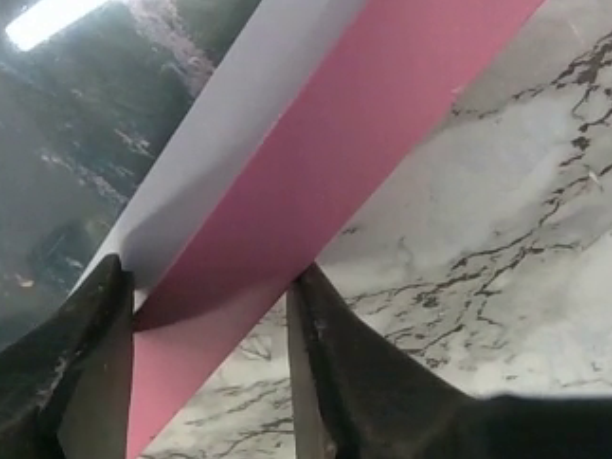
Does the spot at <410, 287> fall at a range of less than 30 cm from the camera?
Yep.
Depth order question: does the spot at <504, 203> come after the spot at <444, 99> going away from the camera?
Yep.
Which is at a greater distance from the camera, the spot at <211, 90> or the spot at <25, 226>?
The spot at <25, 226>.
